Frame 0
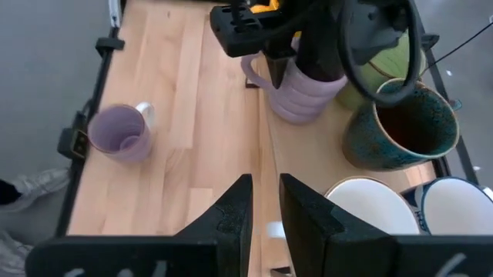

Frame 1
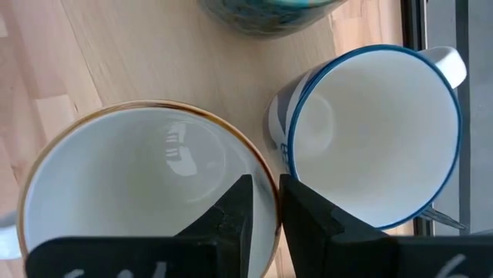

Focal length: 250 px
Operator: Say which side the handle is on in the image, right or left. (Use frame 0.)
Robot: left
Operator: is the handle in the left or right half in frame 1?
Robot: right
